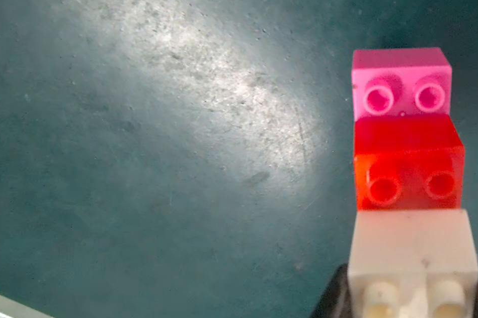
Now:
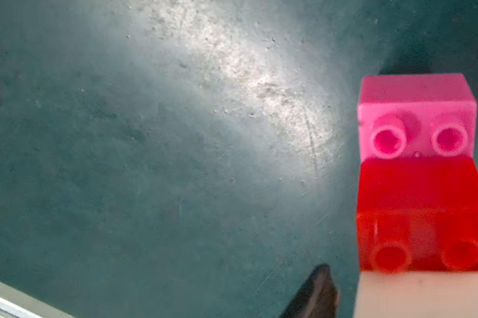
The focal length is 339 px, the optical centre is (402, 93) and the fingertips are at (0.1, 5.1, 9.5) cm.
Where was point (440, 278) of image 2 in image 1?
[425, 213]
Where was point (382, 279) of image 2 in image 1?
[376, 213]
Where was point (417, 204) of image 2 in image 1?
[404, 147]
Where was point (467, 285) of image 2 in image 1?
[447, 216]
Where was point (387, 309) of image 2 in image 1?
[381, 235]
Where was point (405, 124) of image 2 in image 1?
[392, 86]
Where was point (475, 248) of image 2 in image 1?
[452, 179]
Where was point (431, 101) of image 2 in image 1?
[414, 66]
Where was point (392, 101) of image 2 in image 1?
[380, 67]
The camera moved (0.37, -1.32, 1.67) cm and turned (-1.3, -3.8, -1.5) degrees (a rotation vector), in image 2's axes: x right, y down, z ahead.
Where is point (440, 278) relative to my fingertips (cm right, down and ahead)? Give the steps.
Match in image 1: (425, 213)
Lens distortion: small
With the camera's turn undone = (425, 213) rotated by (1.3, 3.8, 1.5) degrees = (444, 206)
Shift in y = 206 − 278 = -72 px
Pixels from centre = 206 − 93 = 113 px
Depth = (focal length × move down − pixels from centre × move ahead) ÷ shift = (339 × (-1.32) − 113 × 1.67) ÷ (-72) = (-447.48 − 188.71) ÷ (-72) = -636.19 ÷ (-72) = 8.8 cm
Right of the camera ≈ 1.0 cm
Down from the camera ≈ 4.5 cm
From the fingertips = (right, down, depth) − fingertips = (1.0, 4.5, 8.8) − (0.1, 5.1, 9.5) = (0.9, -0.6, -0.7) cm
Between the fingers? yes
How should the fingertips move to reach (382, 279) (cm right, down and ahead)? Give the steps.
Match in image 1: (376, 213)
Lens distortion: small
With the camera's turn undone = (376, 213) rotated by (1.3, 3.8, 1.5) degrees = (396, 204)
Shift in y = 204 − 279 = -75 px
Pixels from centre = 204 − 93 = 111 px
Depth = (focal length × move down − pixels from centre × move ahead) ÷ shift = (339 × (-1.32) − 111 × 1.67) ÷ (-75) = (-447.48 − 185.37) ÷ (-75) = -632.85 ÷ (-75) = 8.4 cm
Right of the camera ≈ -0.5 cm
Down from the camera ≈ 4.3 cm
From the fingertips = (right, down, depth) − fingertips = (-0.5, 4.3, 8.4) − (0.1, 5.1, 9.5) = (-0.6, -0.8, -1.1) cm
Between the fingers? maybe
